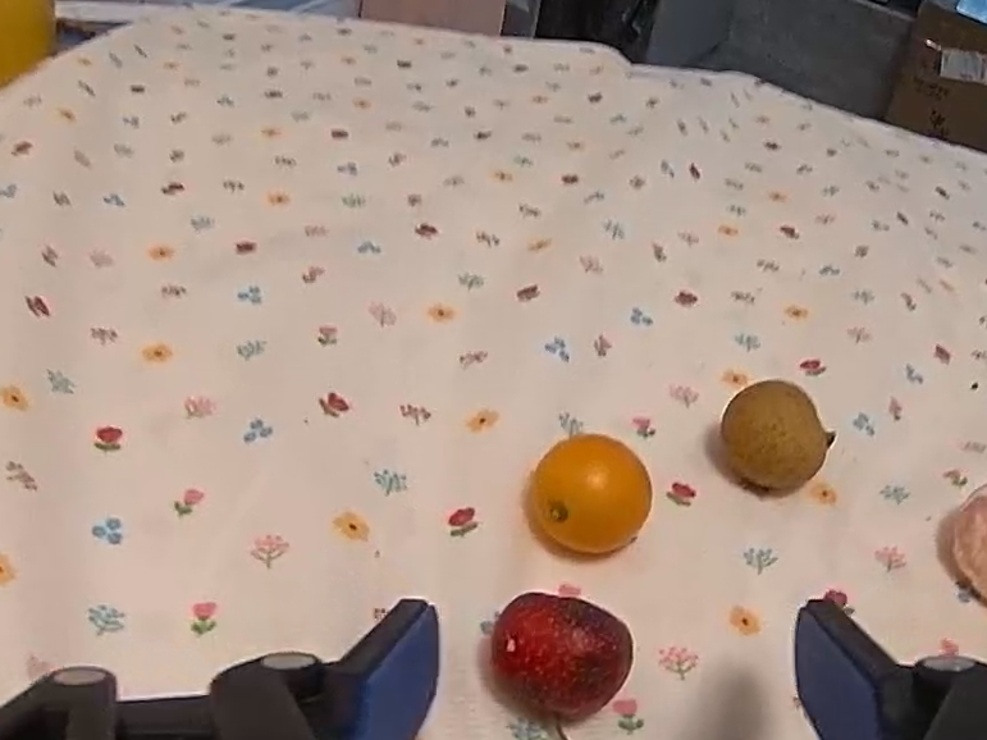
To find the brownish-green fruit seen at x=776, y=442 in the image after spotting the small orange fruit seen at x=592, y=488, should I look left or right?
right
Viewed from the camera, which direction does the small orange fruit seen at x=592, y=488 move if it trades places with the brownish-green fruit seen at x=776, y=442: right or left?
right
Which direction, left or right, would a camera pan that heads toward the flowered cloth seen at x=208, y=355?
left
